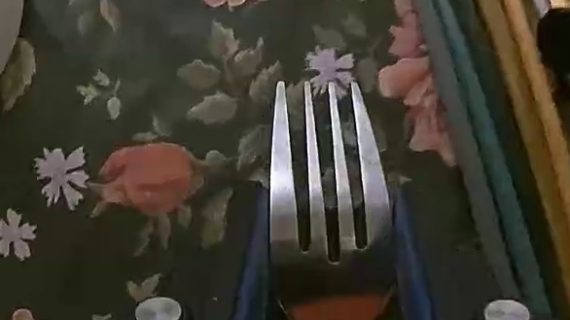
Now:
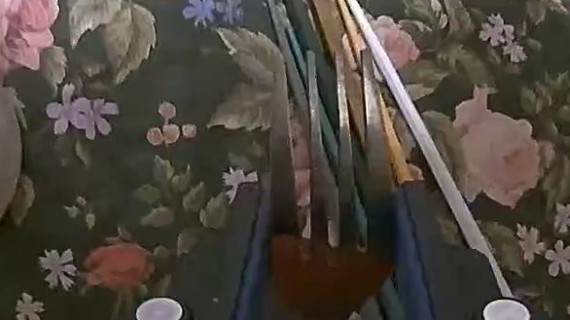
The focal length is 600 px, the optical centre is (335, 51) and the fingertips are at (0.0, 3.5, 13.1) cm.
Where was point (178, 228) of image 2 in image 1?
[239, 127]
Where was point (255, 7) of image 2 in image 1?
out of view
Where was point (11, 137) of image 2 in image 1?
out of view
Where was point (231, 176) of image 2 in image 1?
[318, 58]
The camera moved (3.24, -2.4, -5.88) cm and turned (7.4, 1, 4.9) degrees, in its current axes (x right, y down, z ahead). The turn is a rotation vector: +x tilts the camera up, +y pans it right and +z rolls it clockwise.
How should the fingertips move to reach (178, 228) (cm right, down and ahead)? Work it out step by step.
In image 1: (239, 127)
Lens distortion: too large to triangulate
Depth by eye ≈ 20.3 cm
Right of the camera ≈ -5.6 cm
Down from the camera ≈ 6.3 cm
Offset = (right, down, depth) - fingertips = (-5.6, 6.3, 20.3) - (0.0, 3.5, 13.1) = (-5.6, 2.8, 7.2) cm
Between the fingers? no
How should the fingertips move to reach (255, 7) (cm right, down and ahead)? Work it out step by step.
In image 1: out of view, so can't triangulate
Depth by eye ≈ 26.2 cm
Right of the camera = (x - centre x) × depth / focal length = (255 - 335) × 26.2 / 600 = -3.5 cm
Down from the camera = (y - centre y) × depth / focal length = (7 - 51) × 26.2 / 600 = -1.9 cm
Offset = (right, down, depth) - fingertips = (-3.5, -1.9, 26.2) - (0.0, 3.5, 13.1) = (-3.5, -5.4, 13.1) cm
Between the fingers? no
